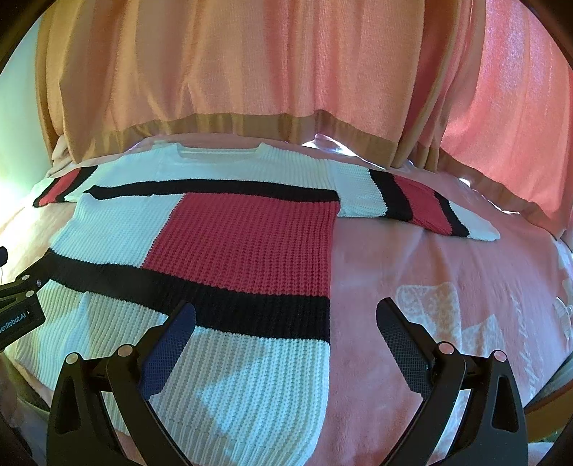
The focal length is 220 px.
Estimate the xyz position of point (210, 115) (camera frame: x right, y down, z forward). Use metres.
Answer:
(-0.181, -0.281, 0.462)

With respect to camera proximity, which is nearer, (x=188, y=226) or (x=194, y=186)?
(x=188, y=226)

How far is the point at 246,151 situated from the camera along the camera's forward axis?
1.462 ft

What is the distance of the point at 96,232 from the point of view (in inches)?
9.32

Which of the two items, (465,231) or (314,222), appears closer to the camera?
(314,222)

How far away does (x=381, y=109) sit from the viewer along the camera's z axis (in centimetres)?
38.5

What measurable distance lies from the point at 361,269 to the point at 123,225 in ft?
1.05

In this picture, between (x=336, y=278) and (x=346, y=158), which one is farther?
(x=346, y=158)

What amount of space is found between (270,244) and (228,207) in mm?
87

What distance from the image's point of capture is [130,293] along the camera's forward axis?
0.18 m

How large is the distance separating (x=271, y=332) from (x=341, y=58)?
1.560 ft

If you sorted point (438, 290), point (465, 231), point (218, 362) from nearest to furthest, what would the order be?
point (218, 362) < point (438, 290) < point (465, 231)

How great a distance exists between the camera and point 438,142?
438 mm

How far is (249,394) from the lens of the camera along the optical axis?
5.31 inches

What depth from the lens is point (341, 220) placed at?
321 mm

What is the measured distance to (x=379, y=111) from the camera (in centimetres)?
39.1

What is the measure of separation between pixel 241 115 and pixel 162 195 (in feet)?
0.91

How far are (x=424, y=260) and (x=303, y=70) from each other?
0.42 m

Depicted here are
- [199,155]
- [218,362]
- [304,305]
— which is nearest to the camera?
[218,362]

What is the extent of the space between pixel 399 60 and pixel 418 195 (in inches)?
10.87

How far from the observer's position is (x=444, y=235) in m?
0.32

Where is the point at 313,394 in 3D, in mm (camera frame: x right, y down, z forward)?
(21, 123, 138)

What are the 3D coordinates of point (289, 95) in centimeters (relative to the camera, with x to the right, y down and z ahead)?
(0.6, -30.7, 43.4)
